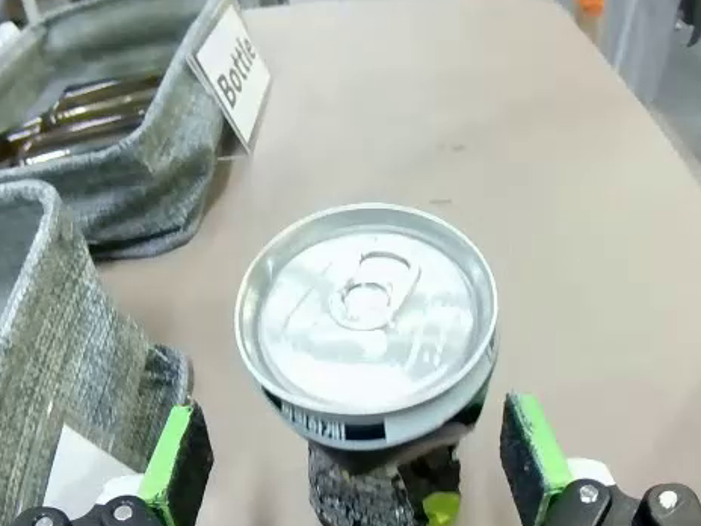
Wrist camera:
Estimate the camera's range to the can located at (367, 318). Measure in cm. 10.8 cm.
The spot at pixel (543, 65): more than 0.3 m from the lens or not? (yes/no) Yes.
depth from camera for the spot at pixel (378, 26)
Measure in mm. It's about 530 mm away.
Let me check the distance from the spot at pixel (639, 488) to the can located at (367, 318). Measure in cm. The distance is about 16.9 cm.
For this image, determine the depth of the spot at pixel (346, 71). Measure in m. The camera is 0.458 m from the spot at pixel (346, 71).
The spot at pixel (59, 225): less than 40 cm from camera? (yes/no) Yes.
